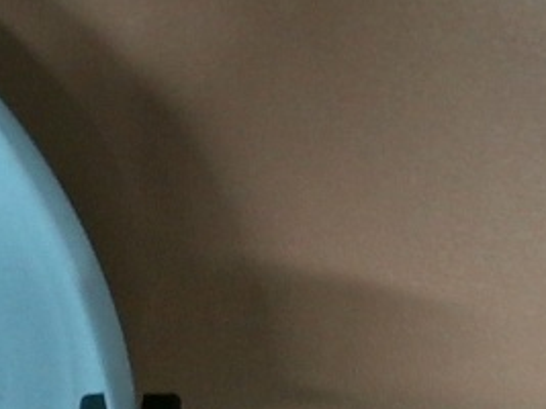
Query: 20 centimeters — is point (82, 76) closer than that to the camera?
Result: yes
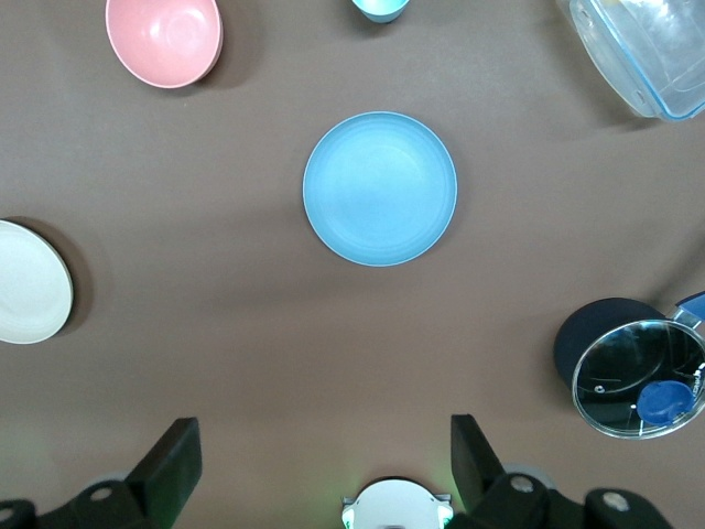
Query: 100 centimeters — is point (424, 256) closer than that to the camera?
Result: yes
